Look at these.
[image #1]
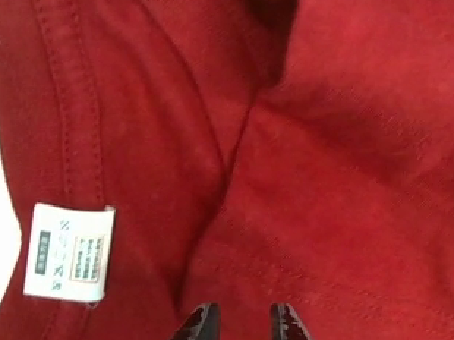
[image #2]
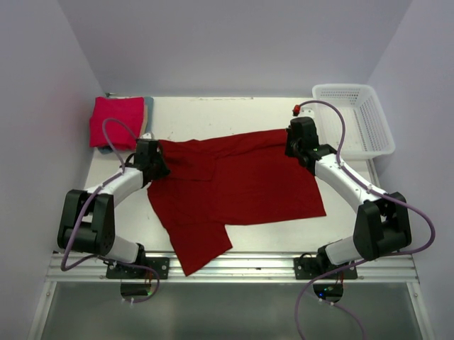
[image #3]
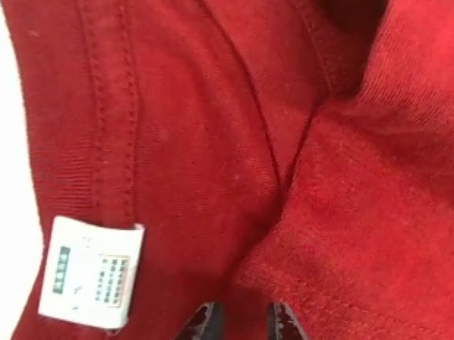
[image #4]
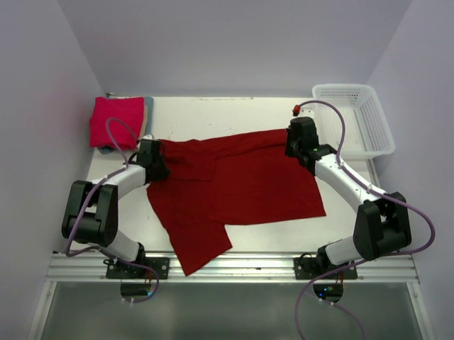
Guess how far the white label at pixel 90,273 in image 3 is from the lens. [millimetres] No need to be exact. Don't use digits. One hundred forty-two millimetres.
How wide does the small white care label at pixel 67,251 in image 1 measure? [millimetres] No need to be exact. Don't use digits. Twenty-one millimetres.
